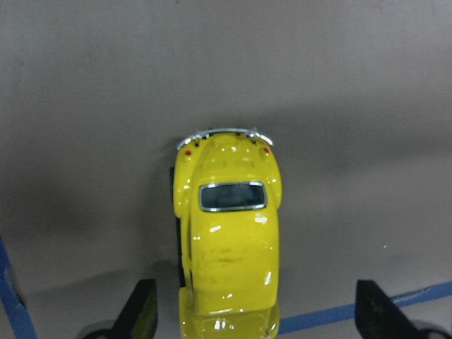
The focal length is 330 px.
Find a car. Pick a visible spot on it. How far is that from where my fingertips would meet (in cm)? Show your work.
Where the fingertips would meet: at (253, 288), depth ≈ 16.0 cm
Car: at (228, 188), depth ≈ 13.0 cm
Ahead = object depth - fingertip depth = 13.0 - 16.0 = -3.0 cm
Right of the fingertips ≈ -1.2 cm
Down from the fingertips ≈ -5.0 cm
Distance = sqrt(ahead^2 + right^2 + down^2) = sqrt((-3.0)^2 + (-1.2)^2 + (-5.0)^2) = 6.0 cm
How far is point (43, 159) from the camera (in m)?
0.14
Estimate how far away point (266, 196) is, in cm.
13.3
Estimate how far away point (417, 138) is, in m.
0.17
